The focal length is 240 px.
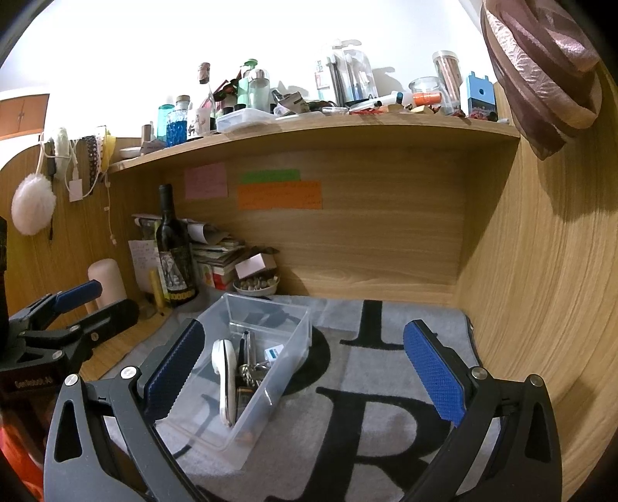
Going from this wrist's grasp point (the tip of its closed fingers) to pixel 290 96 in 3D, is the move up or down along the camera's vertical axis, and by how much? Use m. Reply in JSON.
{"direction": "up", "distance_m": 0.225}

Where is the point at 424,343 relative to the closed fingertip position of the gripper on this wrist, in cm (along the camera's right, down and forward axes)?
(5.0, 0.0, -4.4)

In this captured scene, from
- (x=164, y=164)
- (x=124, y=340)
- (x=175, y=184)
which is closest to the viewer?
(x=124, y=340)

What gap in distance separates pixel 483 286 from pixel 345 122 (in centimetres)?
33.9

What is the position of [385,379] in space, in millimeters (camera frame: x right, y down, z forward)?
(120, 178, 297)

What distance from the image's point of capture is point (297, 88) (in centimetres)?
44.0

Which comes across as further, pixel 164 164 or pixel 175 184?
pixel 175 184

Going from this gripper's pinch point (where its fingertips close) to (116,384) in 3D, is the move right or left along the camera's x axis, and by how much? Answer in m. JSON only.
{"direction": "left", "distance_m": 0.064}

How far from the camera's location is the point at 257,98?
14.45 inches

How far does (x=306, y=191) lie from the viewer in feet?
1.662

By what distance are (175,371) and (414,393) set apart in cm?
30.9

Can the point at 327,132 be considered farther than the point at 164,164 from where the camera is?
No

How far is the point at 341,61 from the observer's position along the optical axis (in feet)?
1.146

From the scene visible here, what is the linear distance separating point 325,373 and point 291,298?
0.220 m

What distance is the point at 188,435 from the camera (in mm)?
205

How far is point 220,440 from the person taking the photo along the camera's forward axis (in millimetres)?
207

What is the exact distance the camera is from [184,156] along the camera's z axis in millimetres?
372

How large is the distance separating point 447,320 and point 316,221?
1.130 ft

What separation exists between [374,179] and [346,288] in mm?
254

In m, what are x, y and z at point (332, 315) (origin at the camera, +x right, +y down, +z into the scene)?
(0.059, 0.118, 0.460)

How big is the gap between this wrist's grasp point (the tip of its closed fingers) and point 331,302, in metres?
0.388

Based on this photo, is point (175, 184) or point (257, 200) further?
point (175, 184)

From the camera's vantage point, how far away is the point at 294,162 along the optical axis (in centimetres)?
49.2

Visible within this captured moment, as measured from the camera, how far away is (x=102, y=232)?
1.344 feet

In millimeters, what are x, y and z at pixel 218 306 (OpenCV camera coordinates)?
(-145, 87, 385)

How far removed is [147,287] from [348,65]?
27.84 inches

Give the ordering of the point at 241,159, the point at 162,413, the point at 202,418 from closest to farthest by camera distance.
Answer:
1. the point at 162,413
2. the point at 202,418
3. the point at 241,159
